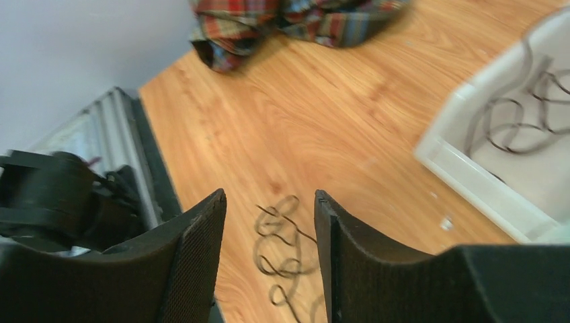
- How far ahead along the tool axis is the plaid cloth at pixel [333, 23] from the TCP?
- Roughly 304 millimeters ahead of the tips.
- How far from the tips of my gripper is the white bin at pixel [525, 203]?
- It measures 190 millimeters.
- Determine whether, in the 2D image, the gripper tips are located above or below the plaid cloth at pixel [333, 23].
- The gripper tips appear below the plaid cloth at pixel [333, 23] in the 2D image.
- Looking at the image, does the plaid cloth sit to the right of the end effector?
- Yes
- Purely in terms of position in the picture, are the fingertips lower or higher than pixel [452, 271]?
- The fingertips are higher in the picture.
